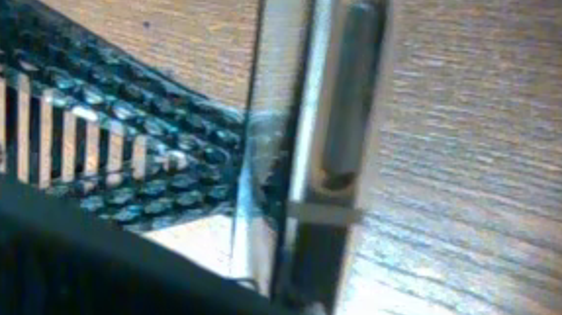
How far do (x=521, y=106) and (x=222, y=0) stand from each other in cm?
12.0

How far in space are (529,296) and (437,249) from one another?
0.083ft

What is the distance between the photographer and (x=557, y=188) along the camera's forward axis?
13.9cm

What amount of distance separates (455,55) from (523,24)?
0.018 meters

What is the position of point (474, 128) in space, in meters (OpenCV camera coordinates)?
(0.046, -0.007, 0.154)

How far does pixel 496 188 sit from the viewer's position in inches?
5.85

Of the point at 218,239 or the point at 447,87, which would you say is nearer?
the point at 447,87

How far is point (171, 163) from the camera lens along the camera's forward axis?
127mm

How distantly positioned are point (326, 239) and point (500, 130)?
9.5 cm

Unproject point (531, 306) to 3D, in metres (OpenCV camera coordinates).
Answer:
(0.056, 0.033, 0.140)

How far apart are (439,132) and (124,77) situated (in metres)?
0.080

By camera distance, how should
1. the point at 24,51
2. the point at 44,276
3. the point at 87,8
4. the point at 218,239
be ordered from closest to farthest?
the point at 44,276 → the point at 24,51 → the point at 218,239 → the point at 87,8

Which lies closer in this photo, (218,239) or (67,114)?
(67,114)

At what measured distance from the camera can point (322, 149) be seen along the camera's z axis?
65mm

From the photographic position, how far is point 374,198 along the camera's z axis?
17.3 centimetres

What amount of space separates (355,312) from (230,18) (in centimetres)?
11.1

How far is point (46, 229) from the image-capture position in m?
0.044

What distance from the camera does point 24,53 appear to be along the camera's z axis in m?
0.120

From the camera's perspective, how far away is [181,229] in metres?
0.232

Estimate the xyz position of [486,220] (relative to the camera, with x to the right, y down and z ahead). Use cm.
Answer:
(4.8, 1.5, 15.0)

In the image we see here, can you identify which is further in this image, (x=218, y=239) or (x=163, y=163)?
(x=218, y=239)

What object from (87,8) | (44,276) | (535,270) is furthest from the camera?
(87,8)

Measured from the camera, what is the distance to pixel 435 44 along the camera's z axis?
0.163 metres
